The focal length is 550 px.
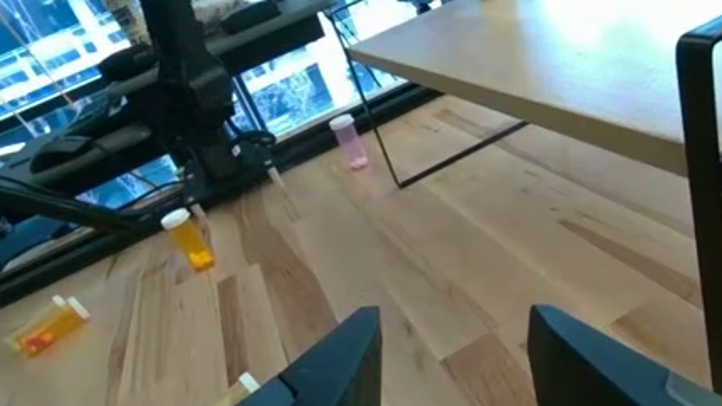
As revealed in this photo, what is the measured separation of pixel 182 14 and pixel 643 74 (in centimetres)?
56.1

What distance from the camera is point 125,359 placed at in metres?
0.472

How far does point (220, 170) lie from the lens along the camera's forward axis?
28.64 inches

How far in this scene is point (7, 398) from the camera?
1.610 feet

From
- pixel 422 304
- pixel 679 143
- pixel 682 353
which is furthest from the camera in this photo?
pixel 422 304

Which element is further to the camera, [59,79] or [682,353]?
[59,79]

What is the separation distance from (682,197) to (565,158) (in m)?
0.120

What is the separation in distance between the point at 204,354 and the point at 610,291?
304mm

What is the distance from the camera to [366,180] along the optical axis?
0.607 m

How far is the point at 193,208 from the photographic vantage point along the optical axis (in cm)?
71.0

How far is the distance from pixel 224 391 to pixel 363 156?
1.158ft

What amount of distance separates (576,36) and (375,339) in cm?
24.1

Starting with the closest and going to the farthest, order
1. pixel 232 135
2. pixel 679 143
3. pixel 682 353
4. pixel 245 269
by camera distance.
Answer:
pixel 679 143, pixel 682 353, pixel 245 269, pixel 232 135

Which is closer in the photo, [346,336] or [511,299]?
[346,336]

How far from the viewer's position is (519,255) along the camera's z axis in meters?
0.377

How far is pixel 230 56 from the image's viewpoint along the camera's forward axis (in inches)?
41.58

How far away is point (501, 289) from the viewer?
1.168 ft

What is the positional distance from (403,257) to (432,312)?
0.080 m

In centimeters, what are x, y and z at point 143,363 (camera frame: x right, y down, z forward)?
(-17.6, 13.2, 45.4)

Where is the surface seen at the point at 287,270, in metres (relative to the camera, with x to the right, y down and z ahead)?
(-0.064, 0.062, 0.497)

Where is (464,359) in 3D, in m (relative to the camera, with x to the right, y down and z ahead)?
(0.062, 0.093, 0.315)

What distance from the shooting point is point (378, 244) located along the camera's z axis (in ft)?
1.550

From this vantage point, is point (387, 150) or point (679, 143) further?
point (387, 150)
